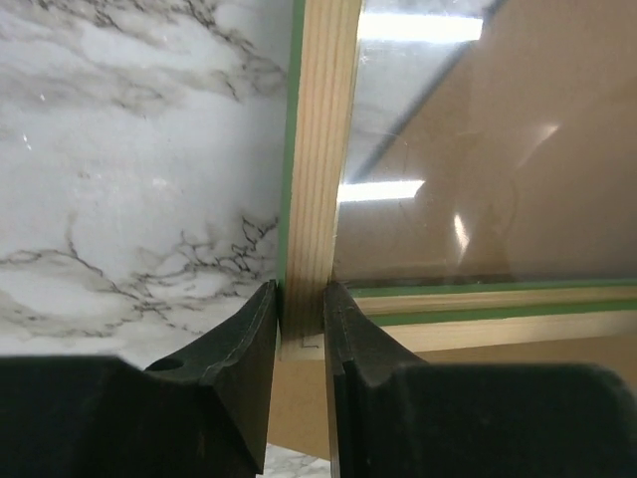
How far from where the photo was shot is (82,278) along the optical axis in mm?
155

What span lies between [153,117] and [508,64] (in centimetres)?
13.2

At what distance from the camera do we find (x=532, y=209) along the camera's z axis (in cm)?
17.8

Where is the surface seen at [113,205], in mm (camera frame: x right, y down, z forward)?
(-77, -14, 144)

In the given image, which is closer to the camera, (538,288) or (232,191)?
(232,191)

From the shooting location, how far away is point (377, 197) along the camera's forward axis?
6.38 inches

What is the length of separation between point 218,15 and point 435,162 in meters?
0.10

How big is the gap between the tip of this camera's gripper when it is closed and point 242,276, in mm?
34

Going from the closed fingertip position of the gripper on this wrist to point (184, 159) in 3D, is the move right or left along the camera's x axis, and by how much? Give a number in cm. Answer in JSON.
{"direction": "left", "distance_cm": 4.3}

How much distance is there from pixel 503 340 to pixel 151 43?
0.598ft

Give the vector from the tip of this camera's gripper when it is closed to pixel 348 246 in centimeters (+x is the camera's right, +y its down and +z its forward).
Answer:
(1.8, -1.8, 2.0)

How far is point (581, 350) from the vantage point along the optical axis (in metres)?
0.22

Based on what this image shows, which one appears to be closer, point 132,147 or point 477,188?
point 132,147

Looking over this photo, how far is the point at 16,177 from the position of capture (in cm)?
13.3

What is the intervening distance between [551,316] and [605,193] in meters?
0.06

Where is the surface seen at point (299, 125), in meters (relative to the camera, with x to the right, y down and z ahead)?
(-0.007, -0.036, 0.120)

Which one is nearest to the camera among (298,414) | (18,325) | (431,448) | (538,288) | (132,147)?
(431,448)

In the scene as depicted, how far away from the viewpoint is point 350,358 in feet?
0.26

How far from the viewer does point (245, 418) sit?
0.09 m

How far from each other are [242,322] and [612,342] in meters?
0.23

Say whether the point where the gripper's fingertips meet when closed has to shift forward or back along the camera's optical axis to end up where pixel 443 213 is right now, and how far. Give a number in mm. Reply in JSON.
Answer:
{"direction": "forward", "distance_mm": 21}

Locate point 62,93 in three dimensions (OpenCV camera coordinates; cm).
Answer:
(-8.4, -4.9, 12.4)

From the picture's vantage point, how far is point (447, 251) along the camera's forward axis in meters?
0.18

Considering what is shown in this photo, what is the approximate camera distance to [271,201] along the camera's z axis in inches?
6.12

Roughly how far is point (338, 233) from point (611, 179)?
5.15 inches

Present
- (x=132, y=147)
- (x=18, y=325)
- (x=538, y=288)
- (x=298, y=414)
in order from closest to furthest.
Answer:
1. (x=132, y=147)
2. (x=18, y=325)
3. (x=538, y=288)
4. (x=298, y=414)
